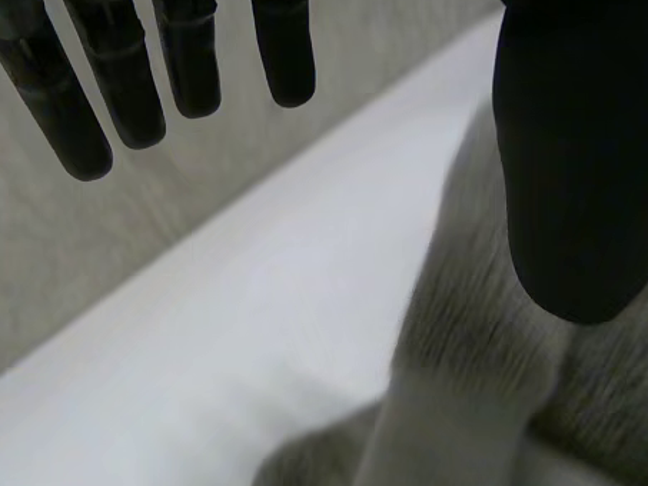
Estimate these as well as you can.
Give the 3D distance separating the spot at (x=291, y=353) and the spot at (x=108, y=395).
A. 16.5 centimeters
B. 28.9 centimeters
A.
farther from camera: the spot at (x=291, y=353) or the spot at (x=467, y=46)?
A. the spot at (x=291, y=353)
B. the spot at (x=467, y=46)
B.
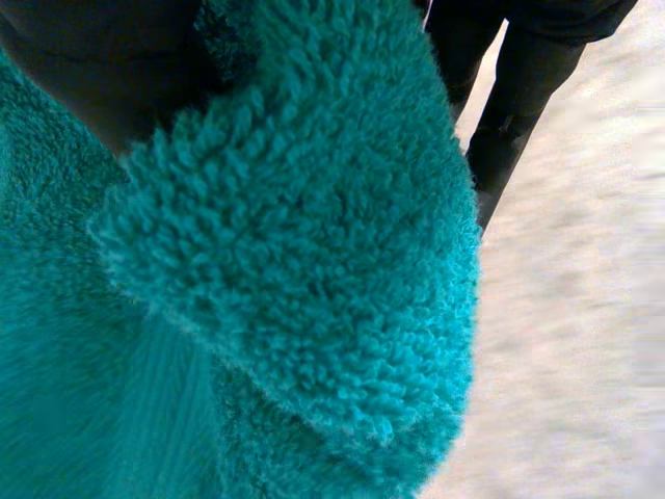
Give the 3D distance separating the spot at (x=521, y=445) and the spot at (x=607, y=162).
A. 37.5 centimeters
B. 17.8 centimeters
A.
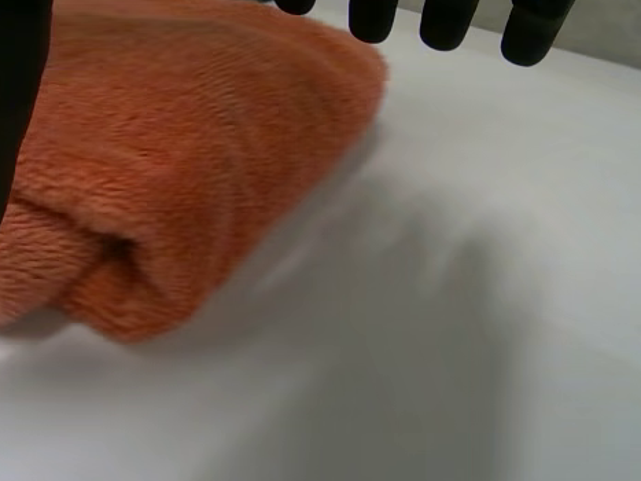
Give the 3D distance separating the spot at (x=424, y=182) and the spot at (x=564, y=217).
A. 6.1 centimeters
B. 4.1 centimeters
A.
